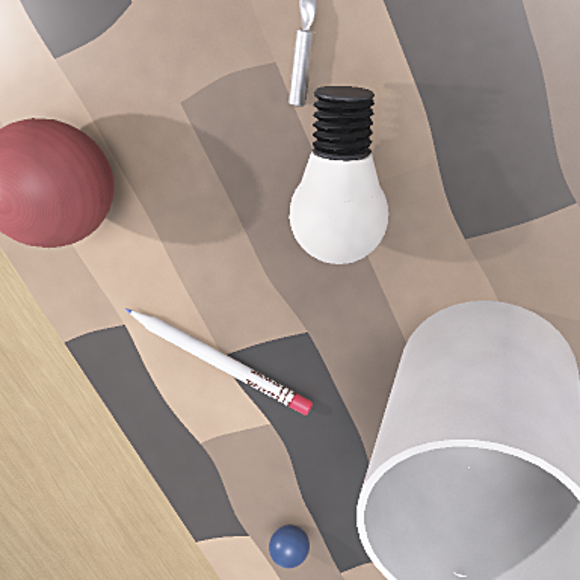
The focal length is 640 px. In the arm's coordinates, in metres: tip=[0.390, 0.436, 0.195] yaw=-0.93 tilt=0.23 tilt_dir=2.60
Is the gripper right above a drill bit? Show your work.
Drill bit: pixel (302, 53)
Spot straight below the gripper: (437, 152)
Offset right in the picture ≈ -0.060 m
Offset up in the picture ≈ 0.041 m
Picture right, in the arm's axes = (cos(yaw), sin(yaw)) = (cos(-0.93), sin(-0.93)) = (0.598, -0.802)
Picture up, in the arm's axes = (-sin(yaw), cos(yaw)) = (0.802, 0.598)
Move = offset right × picture right + offset up × picture up = -0.060 × (0.598, -0.802) + 0.041 × (0.802, 0.598) = (-0.003, 0.073) m
New position = tip + move = (0.390, 0.436) + (-0.003, 0.073) = (0.387, 0.509) m
Length of the move = √((-0.003)² + 0.073²) = 0.073 m
Lined up (within 0.02 m)? 0.073 ≥ 0.02, so no
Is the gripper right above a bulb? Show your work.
Bulb: pixel (340, 182)
Spot straight below the gripper: (437, 152)
Offset right in the picture ≈ -0.036 m
Offset up in the picture ≈ -0.005 m
Picture right, in the arm's axes = (cos(yaw), sin(yaw)) = (cos(-0.93), sin(-0.93)) = (0.598, -0.802)
Picture up, in the arm's axes = (-sin(yaw), cos(yaw)) = (0.802, 0.598)
Move = offset right × picture right + offset up × picture up = -0.036 × (0.598, -0.802) + (-0.005) × (0.802, 0.598) = (-0.026, 0.026) m
New position = tip + move = (0.390, 0.436) + (-0.026, 0.026) = (0.364, 0.462) m
Length of the move = √((-0.026)² + 0.026²) = 0.037 m
Lined up (within 0.02 m)? 0.037 ≥ 0.02, so no
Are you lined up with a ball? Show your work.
Ball: pixel (43, 183)
Spot straight below the gripper: (437, 152)
Offset right in the picture ≈ -0.166 m
Offset up in the picture ≈ -0.011 m
Picture right, in the arm's axes = (cos(yaw), sin(yaw)) = (cos(-0.93), sin(-0.93)) = (0.598, -0.802)
Picture up, in the arm's axes = (-sin(yaw), cos(yaw)) = (0.802, 0.598)
Move = offset right × picture right + offset up × picture up = -0.166 × (0.598, -0.802) + (-0.011) × (0.802, 0.598) = (-0.108, 0.127) m
New position = tip + move = (0.390, 0.436) + (-0.108, 0.127) = (0.282, 0.563) m
Length of the move = √((-0.108)² + 0.127²) = 0.167 m
Lined up (within 0.02 m)? 0.167 ≥ 0.02, so no
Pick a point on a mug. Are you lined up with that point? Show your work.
Mug: pixel (479, 493)
Spot straight below the gripper: (437, 152)
Offset right in the picture ≈ 0.037 m
Offset up in the picture ≈ -0.160 m
Picture right, in the arm's axes = (cos(yaw), sin(yaw)) = (cos(-0.93), sin(-0.93)) = (0.598, -0.802)
Picture up, in the arm's axes = (-sin(yaw), cos(yaw)) = (0.802, 0.598)
Move = offset right × picture right + offset up × picture up = 0.037 × (0.598, -0.802) + (-0.160) × (0.802, 0.598) = (-0.106, -0.125) m
New position = tip + move = (0.390, 0.436) + (-0.106, -0.125) = (0.284, 0.311) m
Length of the move = √((-0.106)² + (-0.125)²) = 0.164 m
Lined up (within 0.02 m)? 0.164 ≥ 0.02, so no
